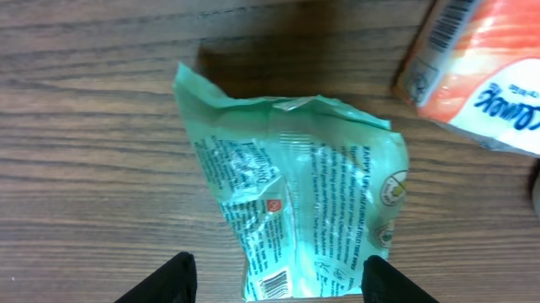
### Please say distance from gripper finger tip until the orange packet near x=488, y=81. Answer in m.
0.08 metres.

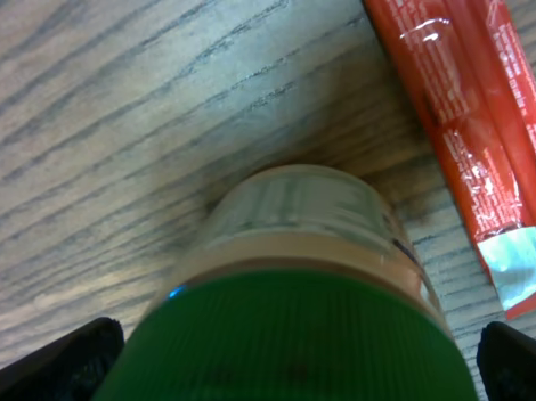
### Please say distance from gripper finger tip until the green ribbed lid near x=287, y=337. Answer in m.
0.04 metres.

